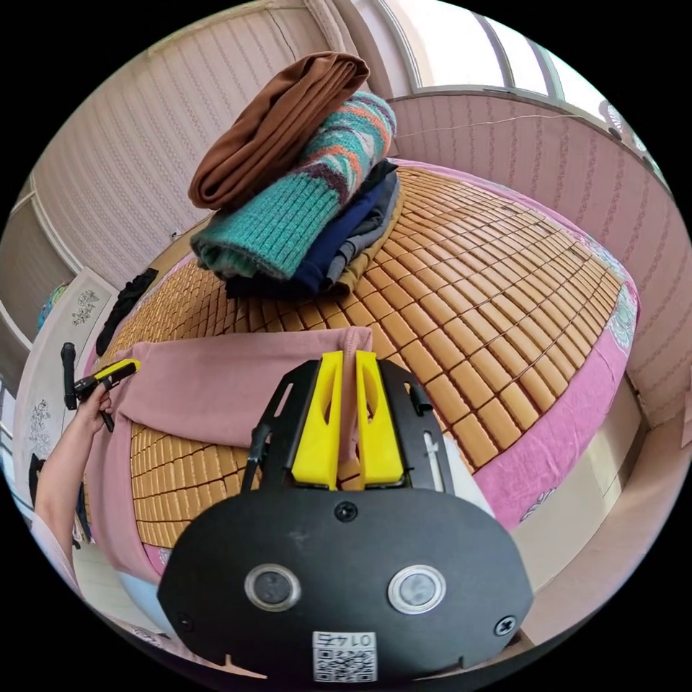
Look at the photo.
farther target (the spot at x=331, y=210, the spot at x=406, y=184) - The spot at x=406, y=184
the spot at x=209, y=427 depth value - 20 cm
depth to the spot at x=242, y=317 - 30 cm
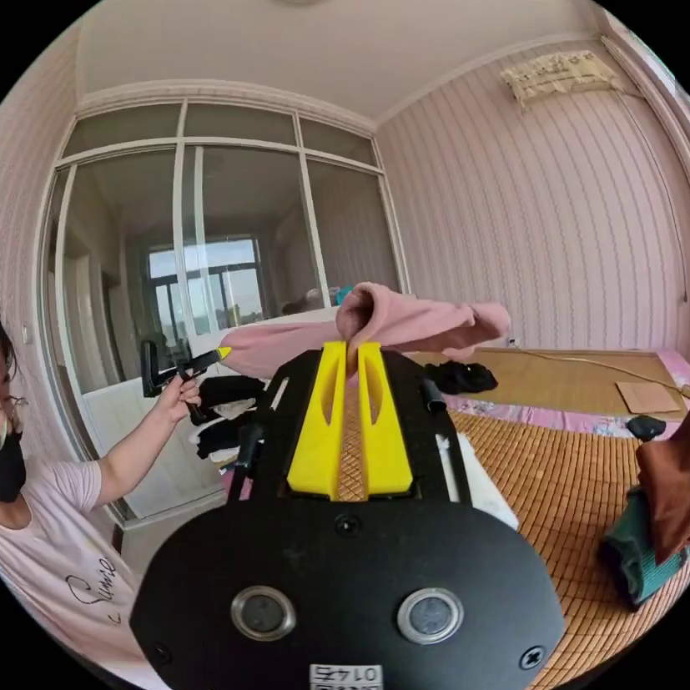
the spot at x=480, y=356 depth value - 163 cm
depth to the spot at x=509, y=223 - 140 cm
